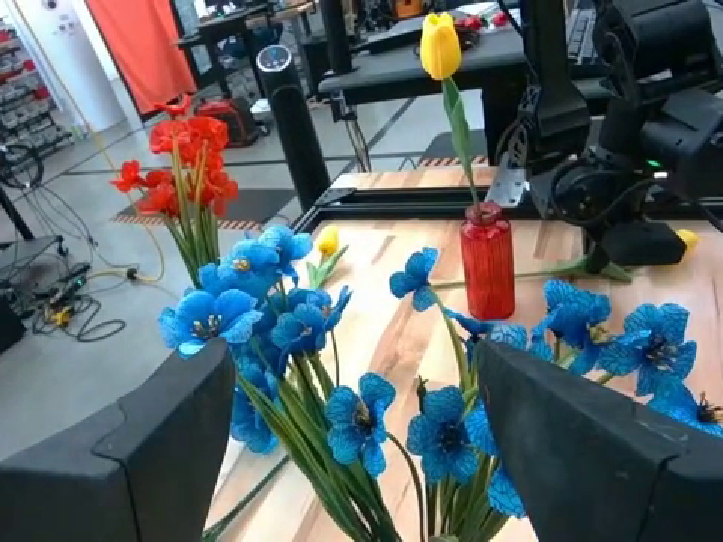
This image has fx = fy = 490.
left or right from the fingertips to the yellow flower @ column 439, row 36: right
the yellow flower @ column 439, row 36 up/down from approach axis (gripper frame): 4 in up
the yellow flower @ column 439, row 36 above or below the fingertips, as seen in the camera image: above
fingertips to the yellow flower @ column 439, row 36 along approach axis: 12 in
